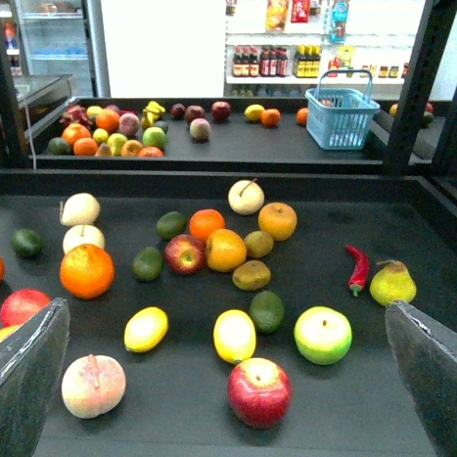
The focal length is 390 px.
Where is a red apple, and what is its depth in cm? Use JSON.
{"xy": [259, 391], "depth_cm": 48.6}
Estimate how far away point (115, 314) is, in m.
0.686
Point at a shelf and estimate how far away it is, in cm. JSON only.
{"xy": [319, 232], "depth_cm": 91.8}
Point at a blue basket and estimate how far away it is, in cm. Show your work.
Position in the image: (342, 114)
Opposite edges: (308, 109), (379, 109)
Size in pixels = 379 − 308 = 71 px
Physical size ≈ 24.8 cm
Depth = focal length × physical size ÷ size in pixels = 390 × 24.8 ÷ 71 = 136.2 cm
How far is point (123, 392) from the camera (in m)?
0.532
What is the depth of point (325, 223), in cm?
95.3
